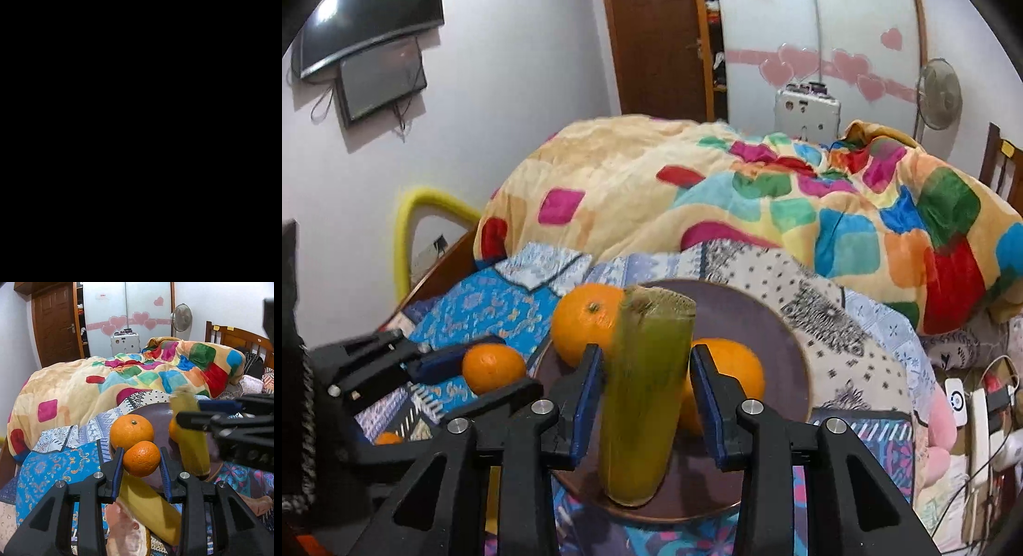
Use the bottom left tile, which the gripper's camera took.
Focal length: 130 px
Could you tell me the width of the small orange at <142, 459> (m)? Close to 0.032 metres.
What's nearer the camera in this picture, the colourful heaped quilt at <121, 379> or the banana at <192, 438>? Going with the banana.
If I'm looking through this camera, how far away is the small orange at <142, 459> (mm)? Looks like 95 millimetres.
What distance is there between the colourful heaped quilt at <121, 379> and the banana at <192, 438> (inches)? About 15.1 inches.
